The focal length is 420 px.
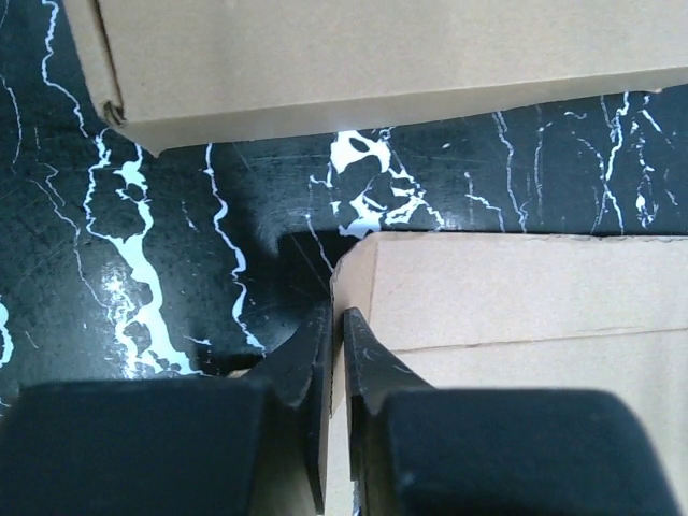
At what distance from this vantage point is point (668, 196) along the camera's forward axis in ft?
0.787

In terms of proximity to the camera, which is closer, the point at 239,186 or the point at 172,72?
the point at 172,72

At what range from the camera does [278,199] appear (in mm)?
179

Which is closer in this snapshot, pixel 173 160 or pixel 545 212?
pixel 173 160

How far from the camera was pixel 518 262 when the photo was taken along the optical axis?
21.5cm

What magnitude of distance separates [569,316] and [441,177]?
0.109 metres

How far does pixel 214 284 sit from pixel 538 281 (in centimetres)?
16.3

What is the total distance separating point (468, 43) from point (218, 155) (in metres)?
0.101

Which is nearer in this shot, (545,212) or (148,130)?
(148,130)

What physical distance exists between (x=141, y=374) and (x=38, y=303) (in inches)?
1.87

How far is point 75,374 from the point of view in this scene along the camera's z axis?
0.167 m

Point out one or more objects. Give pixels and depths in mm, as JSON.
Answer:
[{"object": "neatly formed cardboard box", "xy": [355, 54], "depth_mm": 118}]

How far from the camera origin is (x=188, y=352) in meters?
0.178

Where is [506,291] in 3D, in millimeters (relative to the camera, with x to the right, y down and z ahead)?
(83, 15, 216)

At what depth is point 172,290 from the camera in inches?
6.79

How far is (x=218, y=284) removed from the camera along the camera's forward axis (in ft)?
0.582

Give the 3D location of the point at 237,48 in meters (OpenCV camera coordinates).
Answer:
(-0.029, -0.056, 0.110)

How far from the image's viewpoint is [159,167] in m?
0.164
